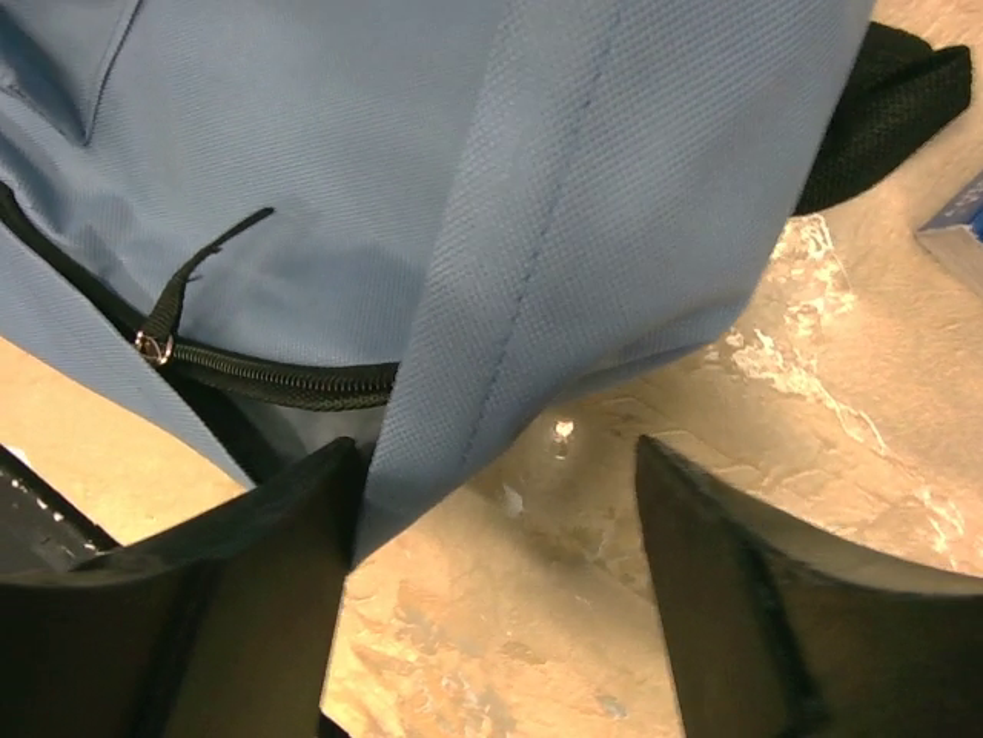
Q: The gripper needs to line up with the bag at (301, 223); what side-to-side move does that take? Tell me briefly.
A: Close to 2.3 inches to the left.
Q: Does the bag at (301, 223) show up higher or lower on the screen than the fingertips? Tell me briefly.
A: In the photo, the bag at (301, 223) appears higher than the fingertips.
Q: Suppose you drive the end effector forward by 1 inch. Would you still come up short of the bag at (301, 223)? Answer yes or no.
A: yes
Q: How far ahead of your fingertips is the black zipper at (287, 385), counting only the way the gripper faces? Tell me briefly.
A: Roughly 0.6 inches.
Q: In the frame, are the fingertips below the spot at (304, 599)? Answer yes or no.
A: No.
